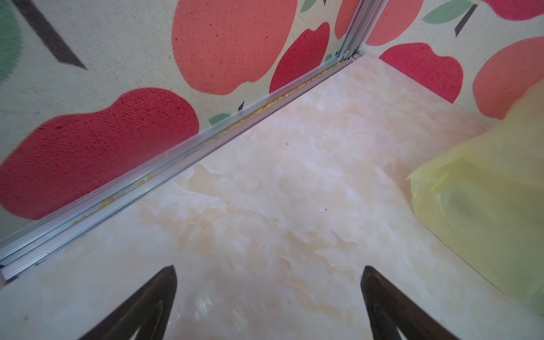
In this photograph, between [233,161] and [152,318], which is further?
[233,161]

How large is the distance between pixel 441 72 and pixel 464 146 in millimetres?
344

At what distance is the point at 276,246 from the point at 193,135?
0.186 meters

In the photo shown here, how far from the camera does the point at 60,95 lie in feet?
0.453

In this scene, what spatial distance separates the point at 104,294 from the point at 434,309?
0.884 ft

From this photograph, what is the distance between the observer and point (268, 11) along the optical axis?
23.3cm

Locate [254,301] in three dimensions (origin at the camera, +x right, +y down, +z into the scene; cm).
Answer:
(-1.0, 9.8, 14.8)

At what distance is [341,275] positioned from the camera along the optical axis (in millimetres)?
171

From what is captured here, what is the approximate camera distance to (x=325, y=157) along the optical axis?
0.241m

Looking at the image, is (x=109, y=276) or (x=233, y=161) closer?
(x=109, y=276)

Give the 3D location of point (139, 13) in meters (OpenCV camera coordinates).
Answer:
(-0.096, -0.107, 0.141)

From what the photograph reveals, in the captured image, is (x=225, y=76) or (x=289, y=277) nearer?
(x=289, y=277)

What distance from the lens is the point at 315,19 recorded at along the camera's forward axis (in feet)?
1.047

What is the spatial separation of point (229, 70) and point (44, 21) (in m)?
0.162

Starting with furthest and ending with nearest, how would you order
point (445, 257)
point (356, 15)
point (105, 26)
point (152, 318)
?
point (356, 15) > point (445, 257) > point (105, 26) > point (152, 318)

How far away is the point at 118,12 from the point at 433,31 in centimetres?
52.7

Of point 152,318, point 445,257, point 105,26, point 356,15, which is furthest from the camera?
point 356,15

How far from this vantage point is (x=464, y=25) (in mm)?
353

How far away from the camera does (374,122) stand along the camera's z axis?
0.985 ft

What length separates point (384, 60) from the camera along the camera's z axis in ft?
1.513

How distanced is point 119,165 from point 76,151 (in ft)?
0.143

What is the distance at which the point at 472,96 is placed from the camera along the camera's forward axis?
0.391 metres

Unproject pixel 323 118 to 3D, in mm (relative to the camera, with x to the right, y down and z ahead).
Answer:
(82, -65, 280)
